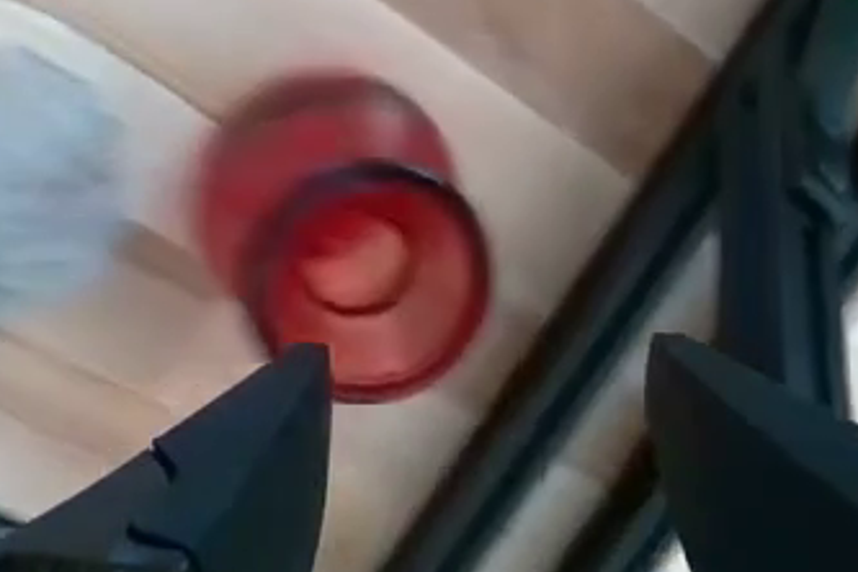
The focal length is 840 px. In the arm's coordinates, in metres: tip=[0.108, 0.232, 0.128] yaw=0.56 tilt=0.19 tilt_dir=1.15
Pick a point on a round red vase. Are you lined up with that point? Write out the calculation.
Round red vase: pixel (336, 220)
Where the gripper would land: (385, 192)
Offset right in the picture ≈ -0.013 m
Offset up in the picture ≈ -0.009 m
Picture right, in the arm's axes = (cos(yaw), sin(yaw)) = (cos(0.56), sin(0.56)) = (0.847, 0.531)
Picture up, in the arm's axes = (-sin(yaw), cos(yaw)) = (-0.531, 0.847)
Move = offset right × picture right + offset up × picture up = -0.013 × (0.847, 0.531) + (-0.009) × (-0.531, 0.847) = (-0.006, -0.015) m
Target = tip + move = (0.108, 0.232) + (-0.006, -0.015) = (0.102, 0.217) m
Length of the move = √((-0.006)² + (-0.015)²) = 0.016 m
Lined up (within 0.02 m)? 0.016 < 0.02, so yes
